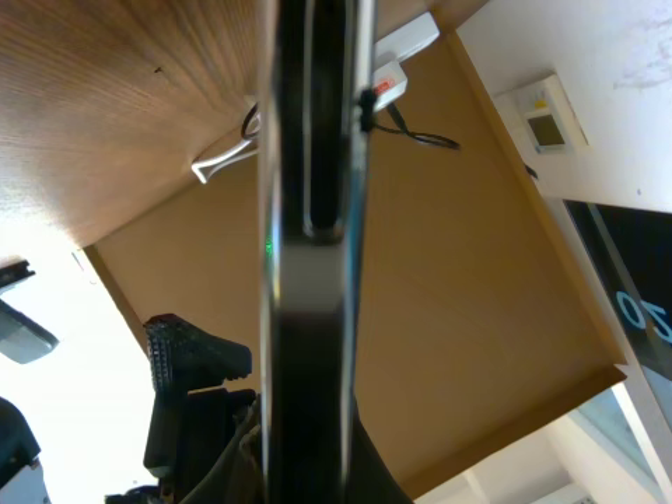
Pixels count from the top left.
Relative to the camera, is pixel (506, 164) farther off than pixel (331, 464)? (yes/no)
yes
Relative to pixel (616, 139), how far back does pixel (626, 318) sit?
about 37.3 cm
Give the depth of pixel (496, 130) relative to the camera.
about 93.3 cm
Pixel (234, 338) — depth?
about 93.5 cm
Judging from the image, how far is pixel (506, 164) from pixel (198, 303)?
about 69.2 cm
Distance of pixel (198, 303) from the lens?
about 92.1 cm
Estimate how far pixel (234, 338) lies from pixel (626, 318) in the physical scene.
about 84.5 cm
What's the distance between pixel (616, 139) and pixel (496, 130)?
about 31.2 cm
